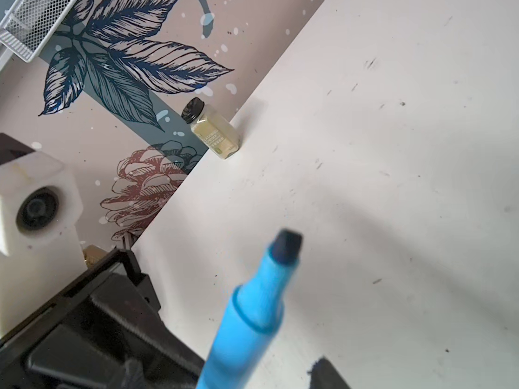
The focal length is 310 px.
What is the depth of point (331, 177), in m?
0.37
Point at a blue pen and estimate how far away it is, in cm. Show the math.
Location: (254, 313)
Opposite edges: (221, 324), (267, 346)
Size in the image = √((267 - 221)² + (346 - 324)²) = 51 px
Actual size ≈ 1.4 cm
Distance = focal length × actual size / size in the image = 310 × 1.4 / 51 = 8.5 cm
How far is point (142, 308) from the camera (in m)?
0.16
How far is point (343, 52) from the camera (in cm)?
47.4
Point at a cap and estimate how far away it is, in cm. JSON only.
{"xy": [195, 105], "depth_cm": 51.5}
